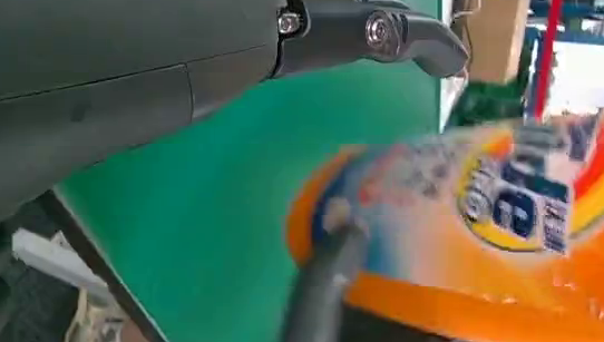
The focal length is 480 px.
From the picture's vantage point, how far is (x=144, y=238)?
1.314 ft

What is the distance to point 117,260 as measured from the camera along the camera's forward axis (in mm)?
380

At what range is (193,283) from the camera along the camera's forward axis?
0.468 meters

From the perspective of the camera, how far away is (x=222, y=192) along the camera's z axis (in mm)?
479

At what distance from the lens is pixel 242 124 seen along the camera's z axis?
482 mm

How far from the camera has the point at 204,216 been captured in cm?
46.1

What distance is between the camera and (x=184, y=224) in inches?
17.37

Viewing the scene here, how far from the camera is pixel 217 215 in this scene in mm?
480

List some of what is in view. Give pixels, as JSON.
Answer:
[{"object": "labelled bottle", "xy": [583, 235]}]

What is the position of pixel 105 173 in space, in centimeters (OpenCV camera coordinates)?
(-14.1, 0.2, 35.4)
